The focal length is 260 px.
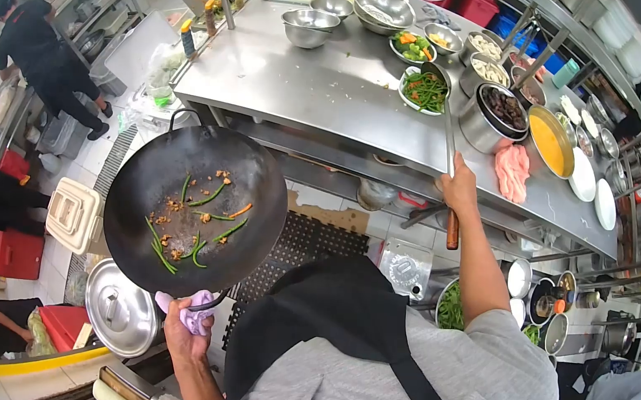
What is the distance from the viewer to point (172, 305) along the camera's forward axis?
336 mm

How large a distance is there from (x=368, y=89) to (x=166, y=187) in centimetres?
61.3

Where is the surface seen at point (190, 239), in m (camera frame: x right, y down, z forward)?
(-0.309, 0.095, 0.547)

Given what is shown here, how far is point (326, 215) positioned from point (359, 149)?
0.530 meters

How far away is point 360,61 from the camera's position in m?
0.690

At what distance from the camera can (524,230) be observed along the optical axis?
913mm

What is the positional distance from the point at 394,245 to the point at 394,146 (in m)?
0.540

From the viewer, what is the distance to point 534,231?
88.0cm

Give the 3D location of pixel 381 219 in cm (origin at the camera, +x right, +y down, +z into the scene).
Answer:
(34.3, 10.7, 141.0)

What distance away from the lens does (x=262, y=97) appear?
647 mm

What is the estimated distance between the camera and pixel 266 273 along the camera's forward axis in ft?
4.255

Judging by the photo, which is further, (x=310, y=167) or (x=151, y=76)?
(x=310, y=167)

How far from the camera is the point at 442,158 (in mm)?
624

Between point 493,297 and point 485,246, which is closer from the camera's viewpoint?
point 493,297

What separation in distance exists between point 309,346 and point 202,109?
85.9cm

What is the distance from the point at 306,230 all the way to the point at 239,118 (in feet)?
2.242

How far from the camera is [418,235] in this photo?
4.489 ft

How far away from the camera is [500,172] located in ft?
1.929

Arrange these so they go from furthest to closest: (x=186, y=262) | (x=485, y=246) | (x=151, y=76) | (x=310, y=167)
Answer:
(x=310, y=167)
(x=151, y=76)
(x=186, y=262)
(x=485, y=246)

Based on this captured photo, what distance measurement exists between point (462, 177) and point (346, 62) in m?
0.476

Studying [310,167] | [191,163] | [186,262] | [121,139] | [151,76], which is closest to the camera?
[186,262]

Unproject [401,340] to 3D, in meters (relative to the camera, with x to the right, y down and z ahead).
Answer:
(0.082, 0.144, 0.225)

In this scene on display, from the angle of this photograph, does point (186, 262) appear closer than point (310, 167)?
Yes
